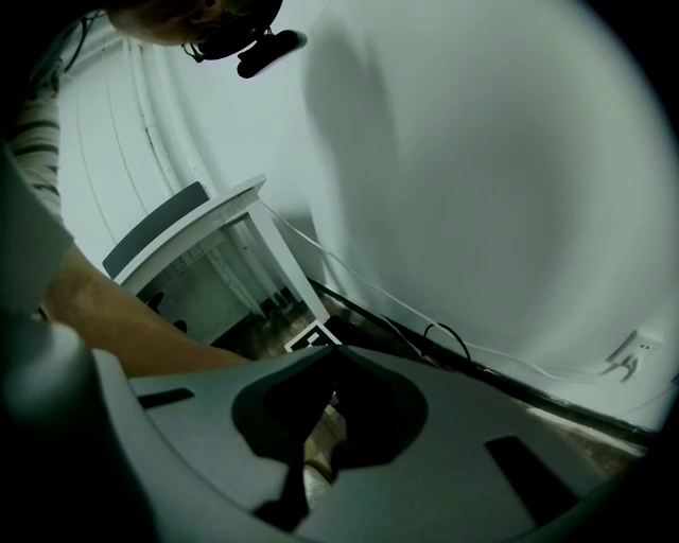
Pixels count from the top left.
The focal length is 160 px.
Query: What is the distance between the point at (199, 274) and the point at (405, 274), measured point to point?
(a) 2223 mm (b) 1141 mm (c) 4334 mm
Result: b
Query: Is the point at (466, 287) or is the point at (416, 298) the farther one from the camera?
(a) the point at (416, 298) (b) the point at (466, 287)
Result: a
Query: From the camera's point of view, how much farther is the point at (212, 334) than the point at (405, 274)?
(a) 569 mm (b) 1131 mm (c) 2249 mm
Result: a
Query: Is the point at (416, 153) less than 500 mm out from the lens?
(a) Yes (b) No
Result: a
Query: The point at (234, 188): less than 630 mm from camera?
(a) No (b) Yes
Result: b
Query: Please determine how far apart the point at (234, 188) and the point at (212, 334) are.
(a) 2432 mm (b) 1134 mm (c) 5214 mm
Result: b
Query: I want to know how far the point at (199, 274) is from the camera.
(a) 205 mm (b) 528 mm (c) 329 mm (d) 847 mm
Result: d
Query: need distance the point at (416, 298) to the point at (466, 287)
(a) 400 mm (b) 159 mm (c) 101 mm (d) 252 mm
Result: b
